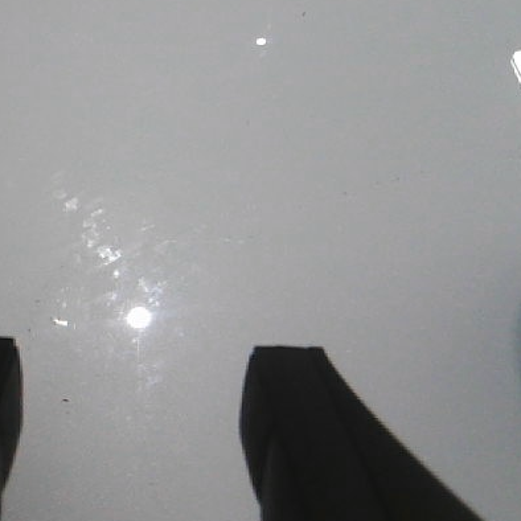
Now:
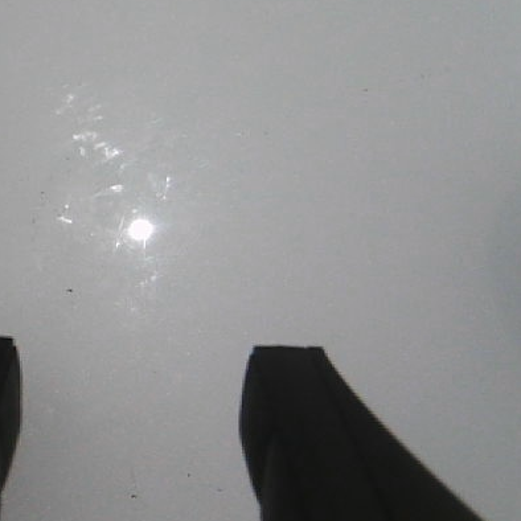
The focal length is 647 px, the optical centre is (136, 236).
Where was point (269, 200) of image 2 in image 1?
[258, 303]
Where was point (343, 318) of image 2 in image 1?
hidden
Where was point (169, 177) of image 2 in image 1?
[161, 283]
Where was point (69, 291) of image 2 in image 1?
[65, 401]
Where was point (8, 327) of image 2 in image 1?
hidden
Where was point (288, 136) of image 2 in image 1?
[274, 240]
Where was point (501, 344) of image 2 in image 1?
[495, 444]
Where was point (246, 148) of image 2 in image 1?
[234, 252]
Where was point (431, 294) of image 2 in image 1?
[422, 394]
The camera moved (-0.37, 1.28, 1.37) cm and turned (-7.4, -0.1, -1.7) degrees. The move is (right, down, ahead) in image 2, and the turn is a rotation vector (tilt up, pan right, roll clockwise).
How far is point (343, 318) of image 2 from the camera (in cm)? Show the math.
In image 1: hidden, so can't triangulate
Depth by eye ≈ 34.6 cm
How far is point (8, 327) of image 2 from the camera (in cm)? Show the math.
In image 1: hidden, so can't triangulate
Depth by eye ≈ 35.6 cm
